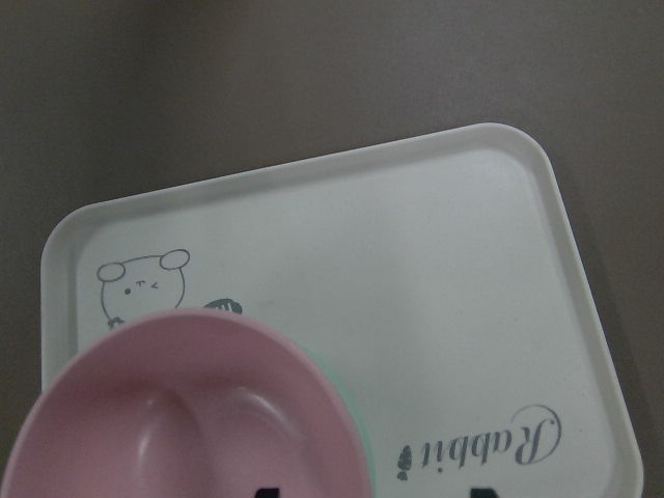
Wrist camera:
What's the camera depth reading for the spot at pixel <644, 99> in inches?
Answer: 11.2 inches from the camera.
From this vantage point, how far off is the spot at pixel <284, 62> in inches?
Answer: 12.5 inches, roughly.
Along the viewing direction, how far away is the spot at pixel <472, 372> in inches?
Answer: Approximately 10.1 inches.
closer one? the spot at pixel <368, 321> / the spot at pixel <36, 468>
Answer: The spot at pixel <36, 468> is nearer the lens.
For this image, determine the depth of the spot at pixel <475, 341>. I need it in inches.
Answer: I'd say 10.2 inches.
Give the 3D distance separating the spot at pixel <398, 302> and the spot at pixel <284, 62>. I need it in inches.
Answer: My estimate is 6.9 inches.
The spot at pixel <398, 302> closer than 4 inches to the lens?
Answer: No
